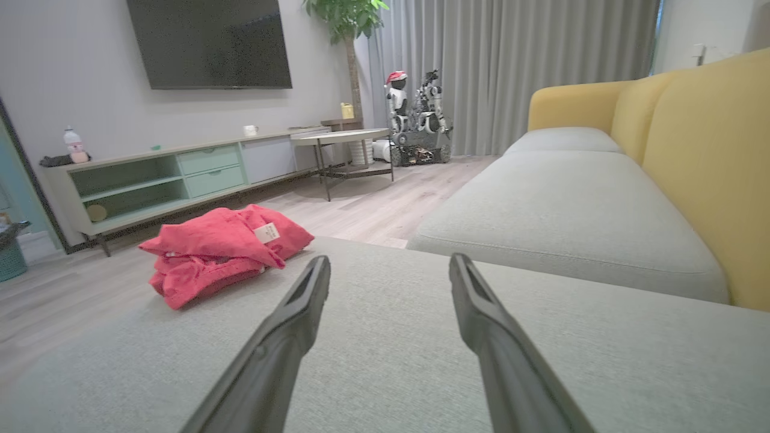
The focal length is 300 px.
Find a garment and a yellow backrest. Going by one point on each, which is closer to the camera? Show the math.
Garment: at (222, 250), depth ≈ 40.6 cm
Yellow backrest: at (704, 157), depth ≈ 63.2 cm
Comparison: 40.6 < 63.2
Closer: garment
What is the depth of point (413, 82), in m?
3.691
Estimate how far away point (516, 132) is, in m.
3.338
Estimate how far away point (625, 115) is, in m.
1.620
